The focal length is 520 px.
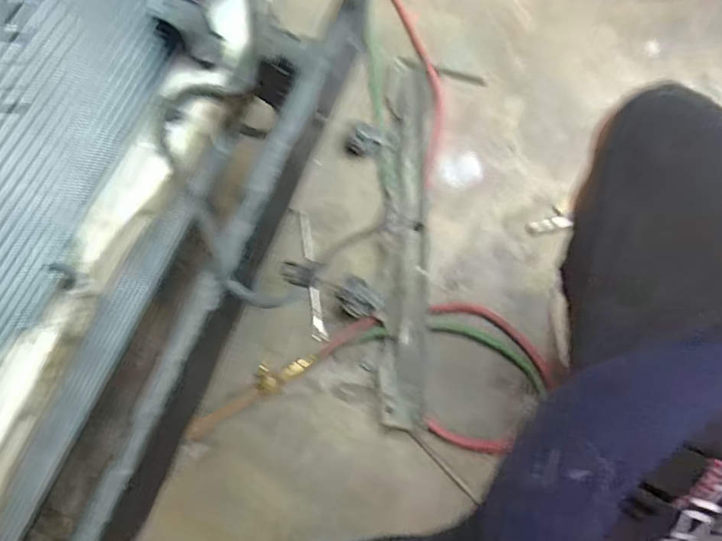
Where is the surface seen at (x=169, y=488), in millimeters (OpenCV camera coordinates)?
(-299, 341, 797)

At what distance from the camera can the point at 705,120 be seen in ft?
1.703

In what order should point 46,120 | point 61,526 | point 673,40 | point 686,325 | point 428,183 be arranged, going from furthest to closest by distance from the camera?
point 673,40 > point 428,183 > point 61,526 > point 686,325 > point 46,120

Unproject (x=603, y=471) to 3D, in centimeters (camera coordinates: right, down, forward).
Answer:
(15.0, 12.5, 34.2)

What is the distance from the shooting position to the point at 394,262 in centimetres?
87.5

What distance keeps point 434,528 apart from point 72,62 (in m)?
0.756

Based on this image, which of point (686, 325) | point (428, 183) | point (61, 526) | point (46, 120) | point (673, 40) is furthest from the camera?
point (673, 40)

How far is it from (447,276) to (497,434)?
0.264 metres

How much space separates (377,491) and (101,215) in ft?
1.958

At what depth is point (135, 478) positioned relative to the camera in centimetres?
78.8

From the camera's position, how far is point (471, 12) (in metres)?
1.107

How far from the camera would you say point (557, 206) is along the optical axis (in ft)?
3.262

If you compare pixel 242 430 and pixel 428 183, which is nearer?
pixel 242 430

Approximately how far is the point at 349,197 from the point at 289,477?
503mm

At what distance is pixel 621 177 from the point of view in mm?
532

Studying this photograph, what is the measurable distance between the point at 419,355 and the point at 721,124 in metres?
0.479

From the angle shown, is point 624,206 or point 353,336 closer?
point 624,206

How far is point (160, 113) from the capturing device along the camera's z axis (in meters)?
0.441

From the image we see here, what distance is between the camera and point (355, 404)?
84.5 centimetres

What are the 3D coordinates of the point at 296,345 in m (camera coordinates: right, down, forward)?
(-0.107, 0.124, 0.862)

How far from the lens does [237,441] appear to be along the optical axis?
826 mm

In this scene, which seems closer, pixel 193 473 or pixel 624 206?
pixel 624 206

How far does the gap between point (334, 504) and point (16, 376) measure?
0.553m
